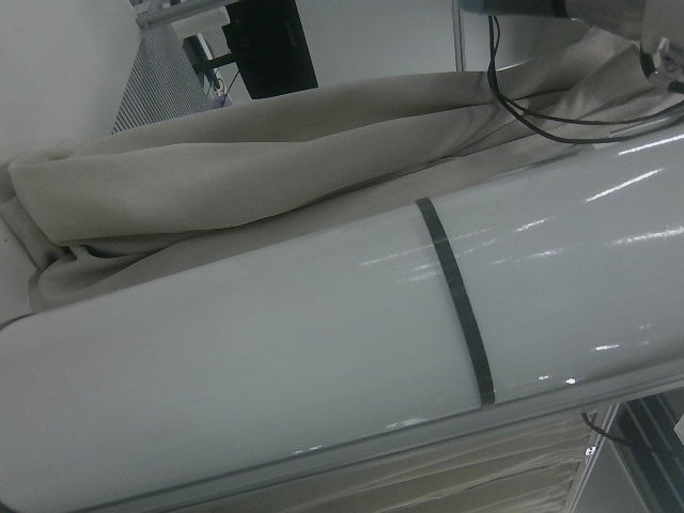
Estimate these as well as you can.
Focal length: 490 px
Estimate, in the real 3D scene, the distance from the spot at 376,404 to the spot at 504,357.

Straight-line distance, the spot at 376,404 to the spot at 504,357: 0.066 m.

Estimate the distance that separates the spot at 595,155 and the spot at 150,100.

The actual distance between the spot at 595,155 and the spot at 150,100 is close to 1.148 m.

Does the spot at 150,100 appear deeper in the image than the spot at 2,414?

Yes

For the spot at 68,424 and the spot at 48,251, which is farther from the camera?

Of the pair the spot at 68,424 and the spot at 48,251, the one farther out is the spot at 48,251.

